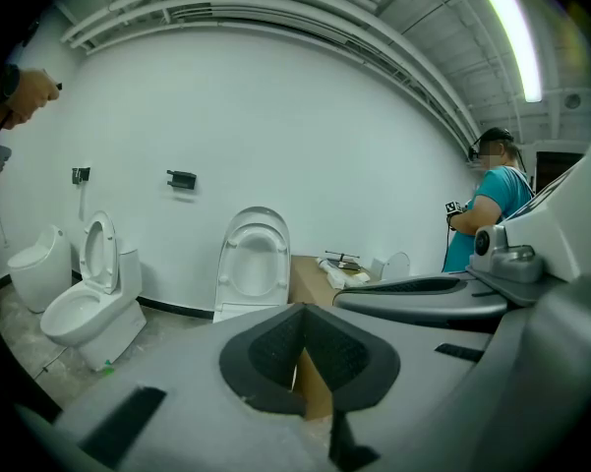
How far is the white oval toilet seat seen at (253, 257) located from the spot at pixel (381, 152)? The direct distance between the white oval toilet seat seen at (253, 257) and the spot at pixel (381, 152) works out to 1342 mm.
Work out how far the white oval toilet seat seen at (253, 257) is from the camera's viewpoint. The white oval toilet seat seen at (253, 257) sits 794 mm from the camera.
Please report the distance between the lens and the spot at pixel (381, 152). The estimated depth of the spot at pixel (381, 152) from the camera is 1098 mm.
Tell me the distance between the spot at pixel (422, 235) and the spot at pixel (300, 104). The actual distance between the spot at pixel (422, 235) and the spot at pixel (300, 104) is close to 1846 mm.
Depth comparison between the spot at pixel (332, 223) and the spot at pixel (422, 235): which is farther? In this photo, of the spot at pixel (332, 223) and the spot at pixel (422, 235), the more distant one is the spot at pixel (422, 235).
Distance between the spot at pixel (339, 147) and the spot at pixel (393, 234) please The distance from the spot at pixel (339, 147) to the spot at pixel (393, 234) is 968 mm.
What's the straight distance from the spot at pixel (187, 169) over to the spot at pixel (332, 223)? The actual distance between the spot at pixel (187, 169) and the spot at pixel (332, 223) is close to 1126 mm.
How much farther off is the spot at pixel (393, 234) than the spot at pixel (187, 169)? Taking the spot at pixel (187, 169) as the reference, the spot at pixel (393, 234) is farther away by 455 mm.
